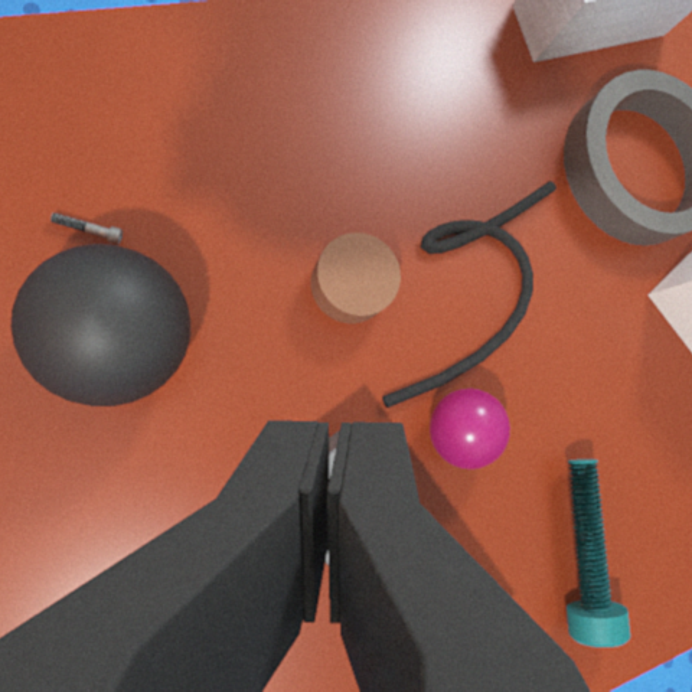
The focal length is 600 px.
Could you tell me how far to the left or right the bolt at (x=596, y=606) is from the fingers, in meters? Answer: 0.113 meters to the right
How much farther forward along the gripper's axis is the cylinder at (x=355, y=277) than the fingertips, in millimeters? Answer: roughly 187 millimeters
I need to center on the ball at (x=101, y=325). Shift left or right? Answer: left
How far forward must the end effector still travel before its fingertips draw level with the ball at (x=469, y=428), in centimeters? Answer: roughly 15.6 centimeters
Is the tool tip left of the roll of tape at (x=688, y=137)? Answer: yes
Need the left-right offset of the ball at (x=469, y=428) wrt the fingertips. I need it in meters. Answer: 0.046 meters to the right
